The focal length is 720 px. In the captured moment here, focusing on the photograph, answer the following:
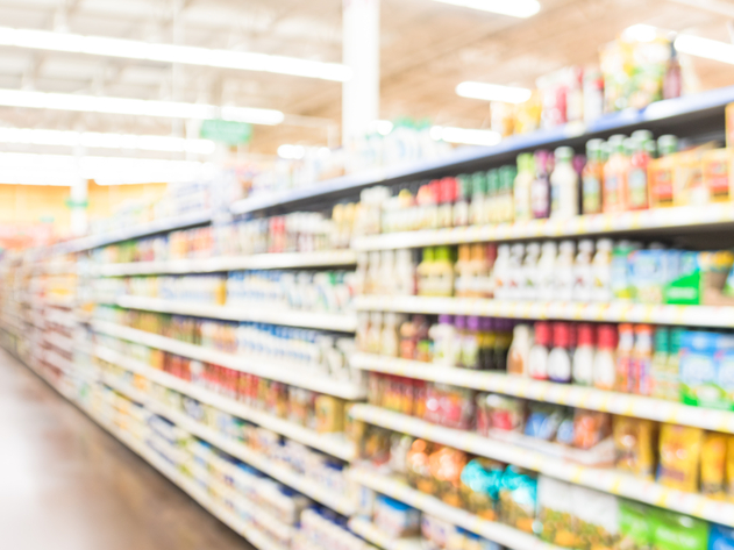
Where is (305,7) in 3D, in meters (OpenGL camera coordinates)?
(-0.95, 4.07, -10.96)

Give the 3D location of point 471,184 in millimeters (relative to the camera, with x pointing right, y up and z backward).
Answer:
(399, 349, -2827)

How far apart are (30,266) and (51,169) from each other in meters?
9.49

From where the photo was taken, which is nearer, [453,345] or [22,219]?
[453,345]

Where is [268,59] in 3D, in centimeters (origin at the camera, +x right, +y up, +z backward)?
(-133, 287, -957)

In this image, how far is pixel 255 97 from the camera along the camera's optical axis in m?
16.5

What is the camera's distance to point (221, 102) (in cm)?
1592

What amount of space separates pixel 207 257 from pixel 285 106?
13019mm

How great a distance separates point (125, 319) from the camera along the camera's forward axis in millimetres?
7046

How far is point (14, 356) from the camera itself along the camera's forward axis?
13.9 m

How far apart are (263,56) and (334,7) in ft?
7.18

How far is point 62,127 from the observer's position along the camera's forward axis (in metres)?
17.7

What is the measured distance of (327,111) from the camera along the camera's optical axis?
17.9 metres

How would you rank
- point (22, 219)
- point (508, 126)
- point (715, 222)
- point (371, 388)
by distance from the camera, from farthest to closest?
point (22, 219) → point (371, 388) → point (508, 126) → point (715, 222)

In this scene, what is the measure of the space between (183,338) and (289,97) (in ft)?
38.8

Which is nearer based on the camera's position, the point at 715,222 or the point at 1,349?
the point at 715,222

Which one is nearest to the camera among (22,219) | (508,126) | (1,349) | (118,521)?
(508,126)

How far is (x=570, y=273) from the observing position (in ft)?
7.93

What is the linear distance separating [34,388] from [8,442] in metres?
3.52

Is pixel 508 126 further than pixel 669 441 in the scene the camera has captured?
Yes

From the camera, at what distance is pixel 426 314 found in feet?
10.5

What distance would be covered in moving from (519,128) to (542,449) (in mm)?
1144

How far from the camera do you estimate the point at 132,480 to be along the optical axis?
219 inches
